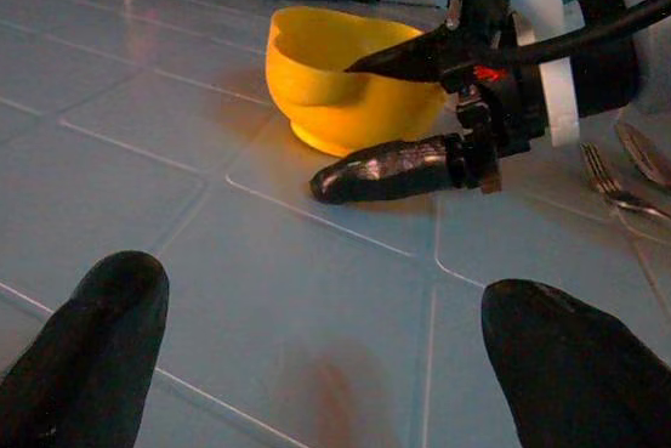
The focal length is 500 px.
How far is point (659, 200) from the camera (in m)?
0.281
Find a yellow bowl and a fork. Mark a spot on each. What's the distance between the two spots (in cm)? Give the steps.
Yellow bowl: pixel (341, 112), depth ≈ 23.0 cm
Fork: pixel (606, 182), depth ≈ 29.0 cm
Offset in the image plane ≈ 16.5 cm
Depth offset = 29.0 - 23.0 = 6.0 cm
Distance = √(offset in the image plane² + depth offset²) = √(16.5² + 6.0²) = 17.6 cm
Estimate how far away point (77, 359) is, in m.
0.065
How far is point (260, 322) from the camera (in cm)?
16.3
